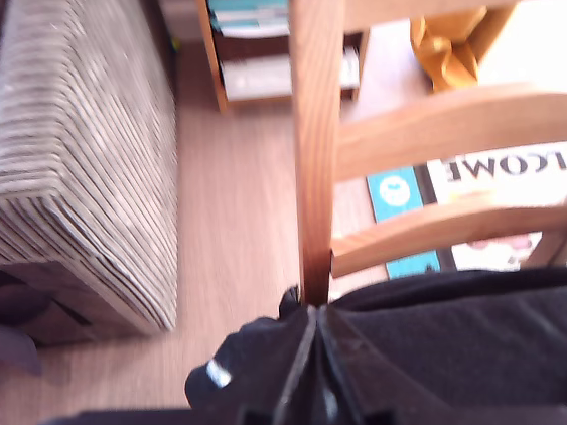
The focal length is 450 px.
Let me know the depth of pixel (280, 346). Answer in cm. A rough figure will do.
10 cm
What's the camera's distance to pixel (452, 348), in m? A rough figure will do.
0.37 m
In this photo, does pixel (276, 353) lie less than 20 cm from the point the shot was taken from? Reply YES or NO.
YES
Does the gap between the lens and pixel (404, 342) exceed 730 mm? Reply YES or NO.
NO
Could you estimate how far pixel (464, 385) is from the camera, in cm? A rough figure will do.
36 cm
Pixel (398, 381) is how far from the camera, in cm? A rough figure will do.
9 cm
